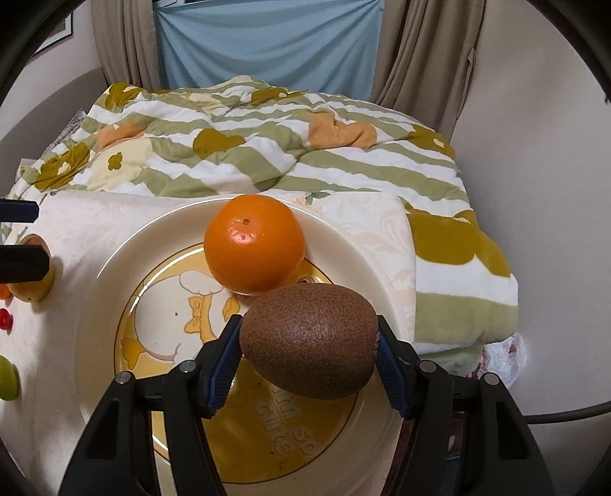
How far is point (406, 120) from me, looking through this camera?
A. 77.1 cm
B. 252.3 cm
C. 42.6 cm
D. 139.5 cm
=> A
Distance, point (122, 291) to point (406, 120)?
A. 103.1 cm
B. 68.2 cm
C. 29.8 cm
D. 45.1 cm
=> A
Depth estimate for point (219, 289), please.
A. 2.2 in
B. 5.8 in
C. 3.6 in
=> B
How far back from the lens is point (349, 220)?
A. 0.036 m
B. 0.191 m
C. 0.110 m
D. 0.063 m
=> B
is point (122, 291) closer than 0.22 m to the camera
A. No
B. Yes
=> B
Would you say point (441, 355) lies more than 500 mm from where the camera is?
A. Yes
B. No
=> B
